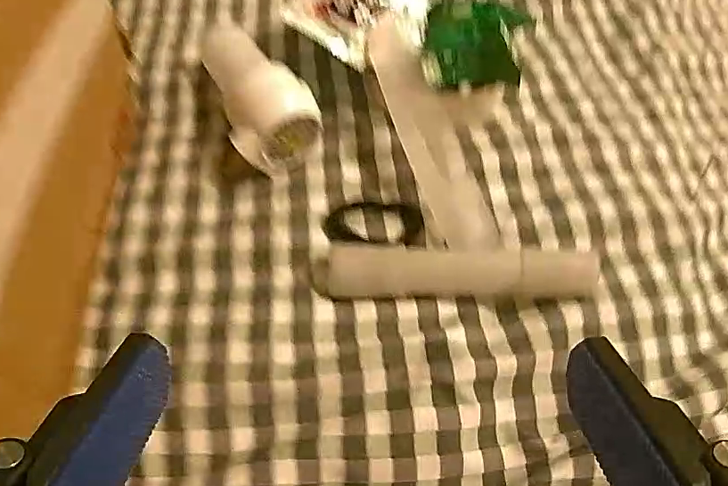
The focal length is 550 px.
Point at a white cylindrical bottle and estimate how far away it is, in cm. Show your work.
Pixel: (264, 99)
Edge pixels: (229, 125), (284, 65)
Span in pixels = sqrt((284 - 229)**2 + (125 - 65)**2) = 81 px
Actual span ~ 4.1 cm
Distance from the camera = focal length * actual span / span in pixels = 550 * 4.1 / 81 = 27.8 cm
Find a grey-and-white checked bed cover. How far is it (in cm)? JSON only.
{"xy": [700, 135], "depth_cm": 31.0}
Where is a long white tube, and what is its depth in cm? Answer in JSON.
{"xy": [460, 273], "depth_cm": 23.8}
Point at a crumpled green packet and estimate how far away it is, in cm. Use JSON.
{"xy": [469, 41], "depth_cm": 27.8}
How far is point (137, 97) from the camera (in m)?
0.308
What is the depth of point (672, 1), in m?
0.373
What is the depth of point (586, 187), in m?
0.281
